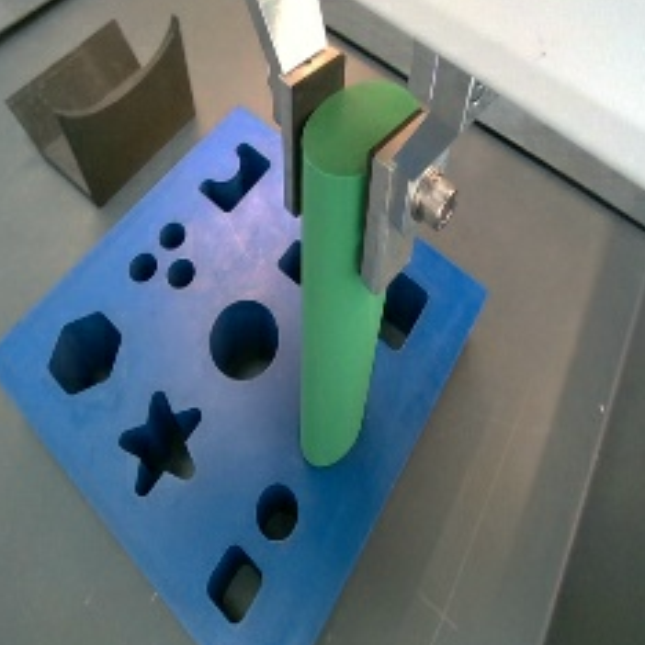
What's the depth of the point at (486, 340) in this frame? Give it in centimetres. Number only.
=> 33.6
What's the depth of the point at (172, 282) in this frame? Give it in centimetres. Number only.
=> 29.4
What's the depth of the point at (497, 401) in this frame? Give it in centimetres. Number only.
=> 31.6
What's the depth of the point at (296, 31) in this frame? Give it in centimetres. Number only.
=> 12.4
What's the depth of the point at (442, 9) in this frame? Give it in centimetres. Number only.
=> 7.4
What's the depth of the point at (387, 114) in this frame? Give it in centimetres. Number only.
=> 13.1
